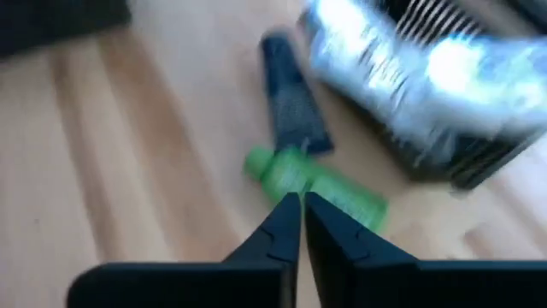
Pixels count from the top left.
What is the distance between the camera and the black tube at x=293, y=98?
About 20.8 centimeters.
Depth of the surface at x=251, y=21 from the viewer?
About 25.8 centimeters.
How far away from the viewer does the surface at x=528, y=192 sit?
About 19.8 centimeters.
